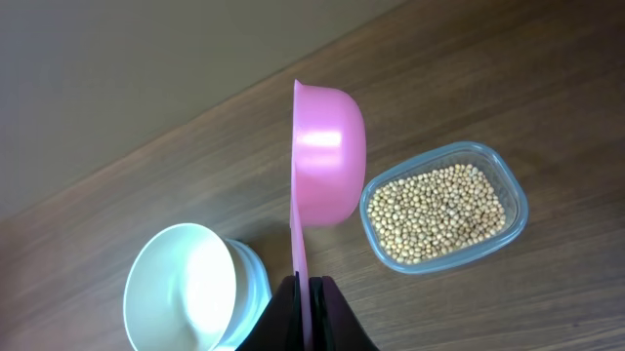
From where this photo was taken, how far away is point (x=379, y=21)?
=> roughly 53.3cm
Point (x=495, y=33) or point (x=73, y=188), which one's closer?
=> point (x=495, y=33)
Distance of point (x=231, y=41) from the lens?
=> roughly 49.6cm
